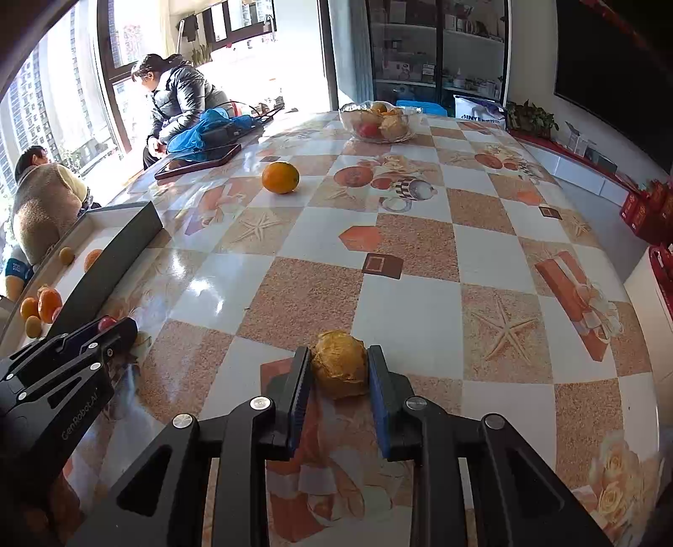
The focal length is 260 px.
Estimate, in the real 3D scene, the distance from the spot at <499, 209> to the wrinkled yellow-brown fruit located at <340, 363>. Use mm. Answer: 215
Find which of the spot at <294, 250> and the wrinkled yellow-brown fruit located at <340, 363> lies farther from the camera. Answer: spot at <294, 250>
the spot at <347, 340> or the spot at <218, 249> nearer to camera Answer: spot at <347, 340>
